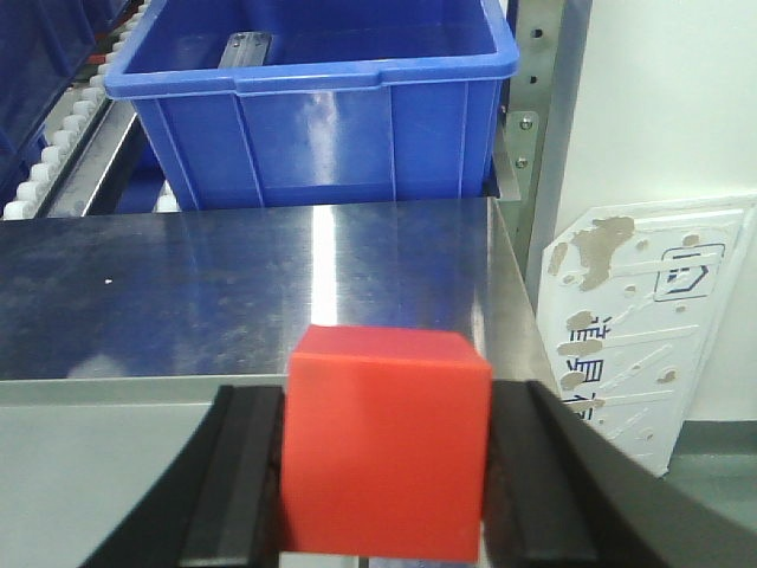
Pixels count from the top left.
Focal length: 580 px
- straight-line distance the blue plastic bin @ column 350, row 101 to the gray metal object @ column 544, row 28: 10.1 inches
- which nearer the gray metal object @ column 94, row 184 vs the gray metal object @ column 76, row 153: the gray metal object @ column 94, row 184
